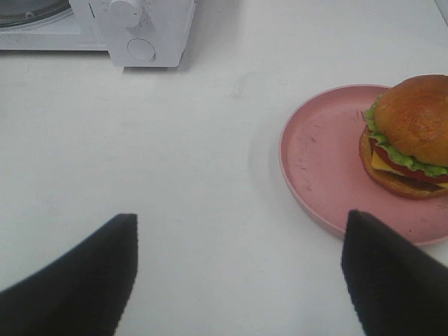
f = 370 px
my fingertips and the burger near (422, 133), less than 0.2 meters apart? nope
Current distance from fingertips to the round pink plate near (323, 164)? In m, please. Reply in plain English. Straight-line range from the fingertips to the round pink plate near (323, 164): 0.311 meters.
